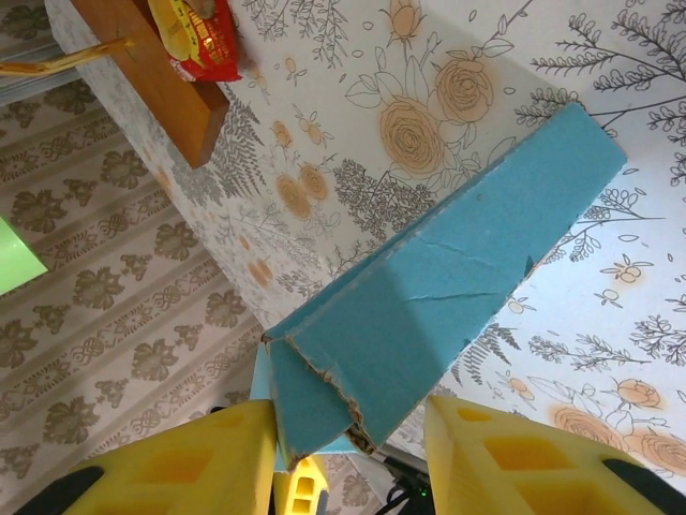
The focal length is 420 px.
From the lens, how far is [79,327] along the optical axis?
24.39 inches

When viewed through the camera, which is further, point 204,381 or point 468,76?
point 204,381

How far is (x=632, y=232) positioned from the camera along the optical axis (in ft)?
0.503

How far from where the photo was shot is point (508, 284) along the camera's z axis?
0.353 ft

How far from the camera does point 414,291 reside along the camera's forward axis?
0.096m

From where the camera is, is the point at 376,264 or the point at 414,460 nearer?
the point at 376,264

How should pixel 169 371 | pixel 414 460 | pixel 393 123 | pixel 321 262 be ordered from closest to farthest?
pixel 393 123 → pixel 321 262 → pixel 414 460 → pixel 169 371

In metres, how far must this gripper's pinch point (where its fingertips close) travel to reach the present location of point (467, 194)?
0.063

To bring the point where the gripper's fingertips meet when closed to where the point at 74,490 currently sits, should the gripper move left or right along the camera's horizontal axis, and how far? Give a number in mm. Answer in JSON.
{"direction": "left", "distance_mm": 40}

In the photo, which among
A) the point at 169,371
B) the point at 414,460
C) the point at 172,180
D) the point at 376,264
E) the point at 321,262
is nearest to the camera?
the point at 376,264

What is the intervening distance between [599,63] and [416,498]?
1.662 ft

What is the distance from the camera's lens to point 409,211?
24.0 centimetres

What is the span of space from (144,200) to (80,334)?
0.228m

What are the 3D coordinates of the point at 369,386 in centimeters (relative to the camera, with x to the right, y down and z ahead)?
(0.5, 2.7, 8.7)

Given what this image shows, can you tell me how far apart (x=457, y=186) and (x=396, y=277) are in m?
0.122

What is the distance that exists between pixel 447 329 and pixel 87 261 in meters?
0.685

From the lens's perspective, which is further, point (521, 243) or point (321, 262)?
point (321, 262)

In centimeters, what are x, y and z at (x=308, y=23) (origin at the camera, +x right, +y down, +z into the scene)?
(-1.9, -11.9, 21.2)

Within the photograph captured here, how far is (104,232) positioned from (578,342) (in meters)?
0.672

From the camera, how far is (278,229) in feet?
1.293

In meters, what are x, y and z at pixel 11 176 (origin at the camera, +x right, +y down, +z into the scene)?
(-0.491, -0.118, 0.607)

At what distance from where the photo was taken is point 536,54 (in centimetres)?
14.2

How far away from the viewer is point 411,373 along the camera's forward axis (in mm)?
90

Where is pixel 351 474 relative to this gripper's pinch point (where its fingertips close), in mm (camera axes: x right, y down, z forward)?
(8, 372, 688)

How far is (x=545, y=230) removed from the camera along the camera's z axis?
4.61 inches

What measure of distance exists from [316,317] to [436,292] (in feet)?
0.099

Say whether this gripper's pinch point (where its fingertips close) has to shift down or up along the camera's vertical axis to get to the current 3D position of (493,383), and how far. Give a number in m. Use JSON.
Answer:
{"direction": "down", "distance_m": 0.049}
